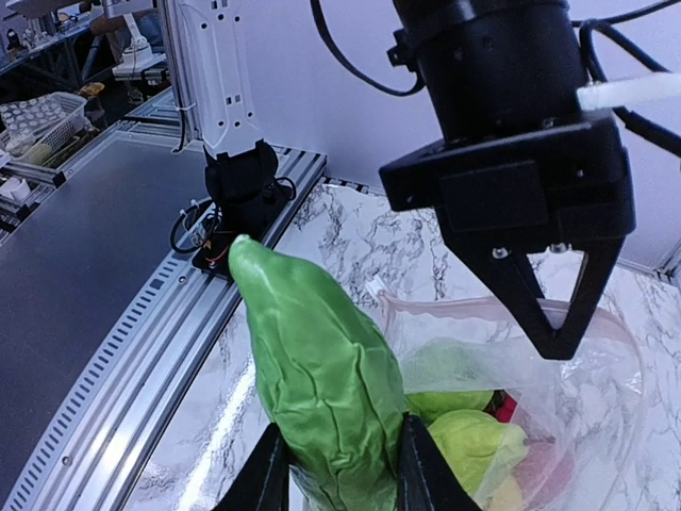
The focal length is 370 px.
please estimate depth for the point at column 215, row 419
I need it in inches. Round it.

13 in

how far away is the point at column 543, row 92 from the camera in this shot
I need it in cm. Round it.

8 cm

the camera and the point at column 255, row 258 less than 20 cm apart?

yes

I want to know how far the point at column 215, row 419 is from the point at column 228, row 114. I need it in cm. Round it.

32 cm

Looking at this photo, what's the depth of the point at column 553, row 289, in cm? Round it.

46 cm

